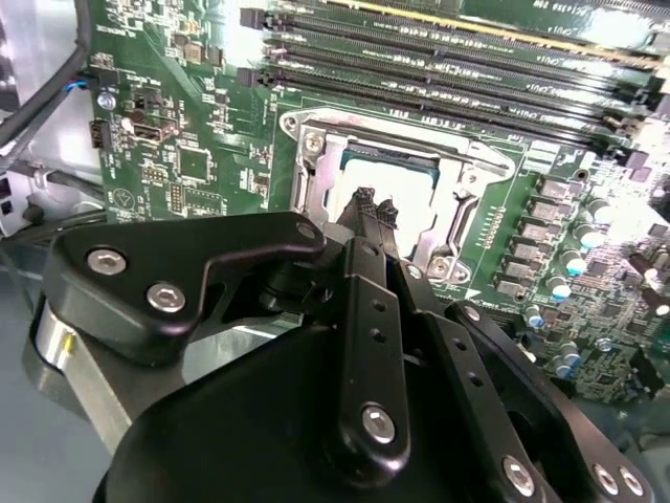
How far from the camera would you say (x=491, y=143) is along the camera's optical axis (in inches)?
6.74

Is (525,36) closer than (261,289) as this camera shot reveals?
No

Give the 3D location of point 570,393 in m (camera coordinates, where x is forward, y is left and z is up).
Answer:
(0.229, -0.132, -0.080)

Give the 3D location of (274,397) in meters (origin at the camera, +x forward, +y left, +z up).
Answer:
(0.068, 0.010, -0.024)

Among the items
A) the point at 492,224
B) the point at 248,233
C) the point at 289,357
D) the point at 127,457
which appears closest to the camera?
the point at 127,457

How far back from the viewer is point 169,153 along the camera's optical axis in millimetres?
200

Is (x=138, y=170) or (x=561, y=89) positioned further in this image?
(x=138, y=170)

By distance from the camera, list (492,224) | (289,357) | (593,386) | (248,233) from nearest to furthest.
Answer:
(289,357) < (248,233) < (492,224) < (593,386)

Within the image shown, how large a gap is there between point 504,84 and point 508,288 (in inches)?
3.64

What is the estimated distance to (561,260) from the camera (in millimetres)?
190

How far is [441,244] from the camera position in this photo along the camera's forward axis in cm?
19.4

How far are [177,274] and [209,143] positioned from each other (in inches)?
5.18

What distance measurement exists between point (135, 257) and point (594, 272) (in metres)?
0.20

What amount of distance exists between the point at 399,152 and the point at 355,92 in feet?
0.10

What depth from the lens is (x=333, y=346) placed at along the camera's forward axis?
0.271 ft

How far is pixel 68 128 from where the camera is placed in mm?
219

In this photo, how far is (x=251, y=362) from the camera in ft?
0.24

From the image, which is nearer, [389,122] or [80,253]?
[80,253]

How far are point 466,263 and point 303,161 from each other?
9.2cm

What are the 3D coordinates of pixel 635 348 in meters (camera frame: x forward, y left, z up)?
(0.211, -0.156, -0.051)

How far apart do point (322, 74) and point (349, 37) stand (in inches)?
0.69

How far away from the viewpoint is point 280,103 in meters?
0.18

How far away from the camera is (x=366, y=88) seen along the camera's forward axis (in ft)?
0.55
